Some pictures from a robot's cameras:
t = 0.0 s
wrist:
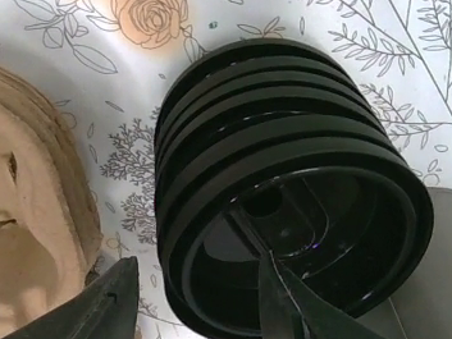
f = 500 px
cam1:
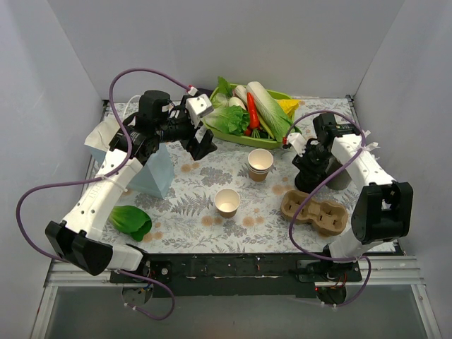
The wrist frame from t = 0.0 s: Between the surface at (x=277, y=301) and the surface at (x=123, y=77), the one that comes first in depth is the surface at (x=277, y=301).
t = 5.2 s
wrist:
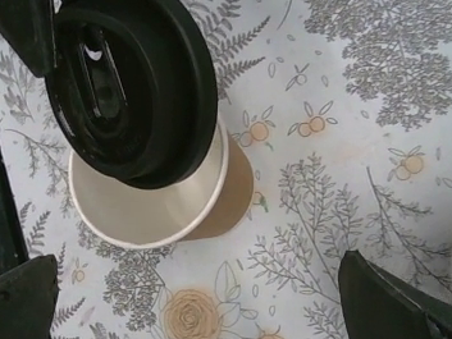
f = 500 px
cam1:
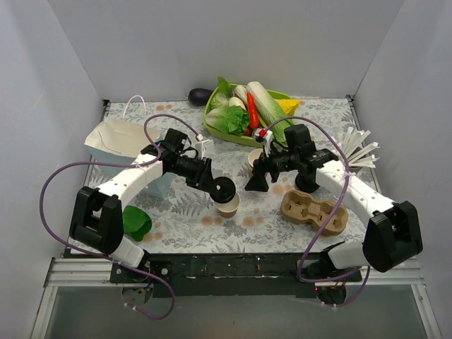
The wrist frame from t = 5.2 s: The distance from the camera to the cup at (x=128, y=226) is 10.2 in.
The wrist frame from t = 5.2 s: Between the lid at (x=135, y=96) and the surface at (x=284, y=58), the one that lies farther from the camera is the surface at (x=284, y=58).
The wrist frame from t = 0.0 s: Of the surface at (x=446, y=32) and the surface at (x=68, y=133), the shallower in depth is the surface at (x=68, y=133).
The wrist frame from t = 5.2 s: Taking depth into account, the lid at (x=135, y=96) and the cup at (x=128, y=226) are 3.6 in apart.
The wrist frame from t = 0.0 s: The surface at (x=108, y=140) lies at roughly 9.2 in from the camera.
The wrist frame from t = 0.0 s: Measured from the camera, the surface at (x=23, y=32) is 8.3 in away.
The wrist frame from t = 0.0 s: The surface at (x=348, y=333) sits 3.5 in from the camera.
